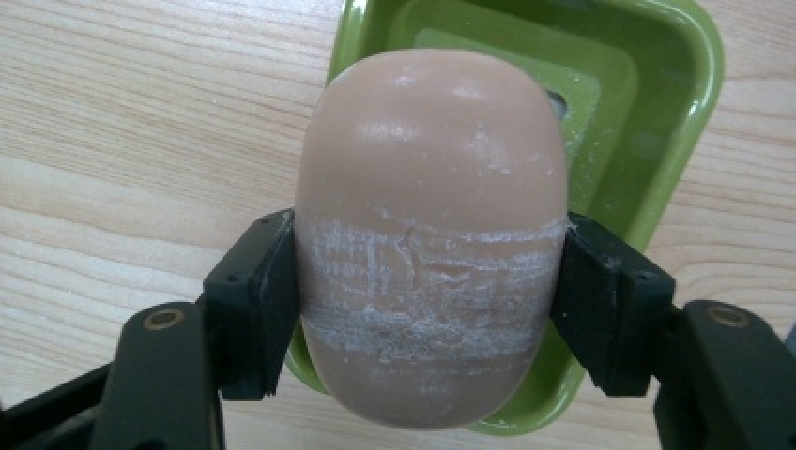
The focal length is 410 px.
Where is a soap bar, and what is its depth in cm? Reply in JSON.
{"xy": [432, 192], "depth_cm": 6.9}
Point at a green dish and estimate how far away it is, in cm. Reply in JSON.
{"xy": [622, 55], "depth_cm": 11.5}
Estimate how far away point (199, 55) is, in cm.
13.2
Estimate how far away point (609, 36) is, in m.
0.111
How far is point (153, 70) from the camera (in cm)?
13.4
